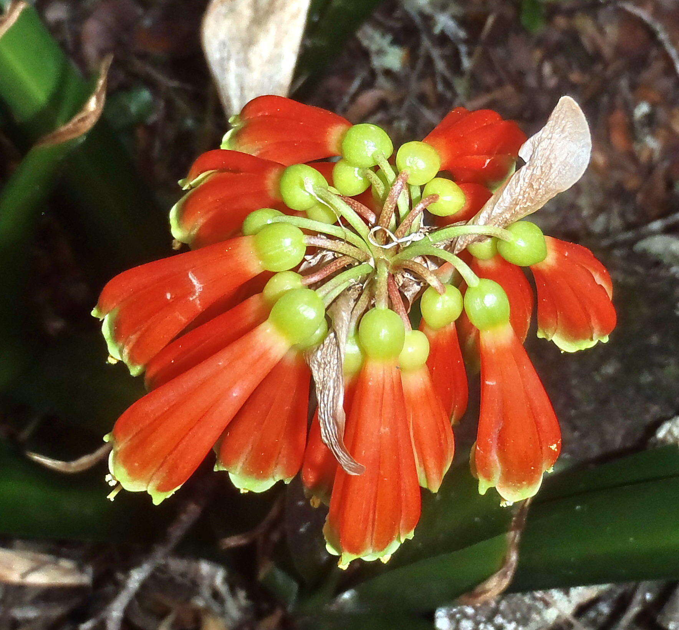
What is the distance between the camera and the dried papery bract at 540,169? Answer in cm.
12.1 centimetres.
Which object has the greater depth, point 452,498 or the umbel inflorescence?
Point 452,498.
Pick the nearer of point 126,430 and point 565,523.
Point 126,430.
